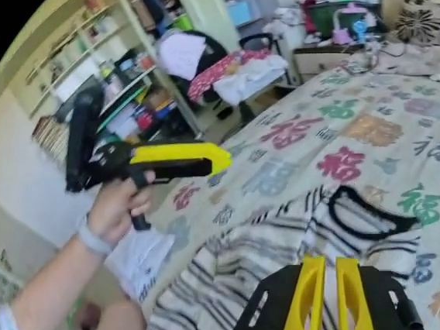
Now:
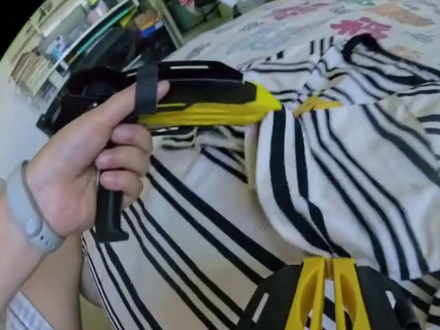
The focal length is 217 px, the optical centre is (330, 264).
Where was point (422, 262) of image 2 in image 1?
out of view
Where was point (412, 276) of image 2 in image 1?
out of view
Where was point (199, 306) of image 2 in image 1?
out of view
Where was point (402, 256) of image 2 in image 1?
out of view
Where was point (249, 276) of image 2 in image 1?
out of view
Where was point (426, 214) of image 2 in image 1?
out of view
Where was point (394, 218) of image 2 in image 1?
out of view
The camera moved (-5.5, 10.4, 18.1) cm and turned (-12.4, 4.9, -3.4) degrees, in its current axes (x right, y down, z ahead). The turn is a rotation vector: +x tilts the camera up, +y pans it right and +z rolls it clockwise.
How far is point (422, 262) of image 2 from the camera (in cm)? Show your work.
In image 1: out of view, so can't triangulate
Depth ~ 17.4 cm
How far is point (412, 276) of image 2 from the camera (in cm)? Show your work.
In image 1: out of view, so can't triangulate
Depth ~ 17.3 cm
